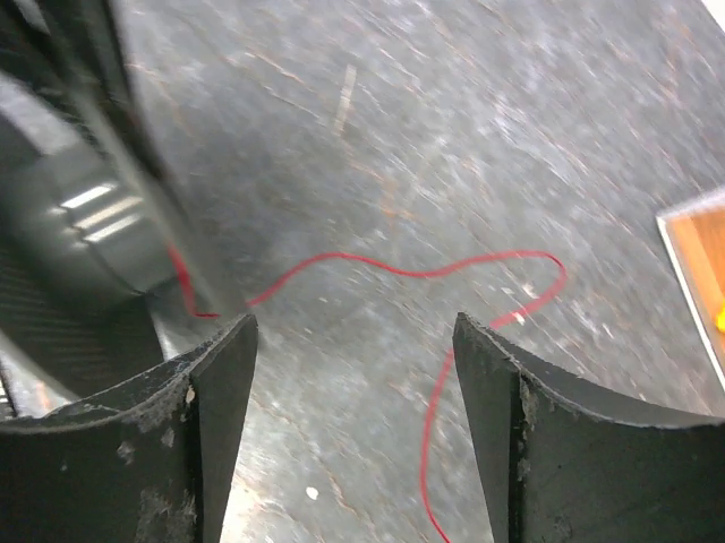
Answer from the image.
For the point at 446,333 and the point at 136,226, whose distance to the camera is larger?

The point at 446,333

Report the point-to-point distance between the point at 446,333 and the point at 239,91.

Approximately 26.1cm

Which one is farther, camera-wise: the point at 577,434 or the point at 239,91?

The point at 239,91

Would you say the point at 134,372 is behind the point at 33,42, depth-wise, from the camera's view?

Yes

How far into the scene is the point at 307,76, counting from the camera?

Approximately 37.7cm

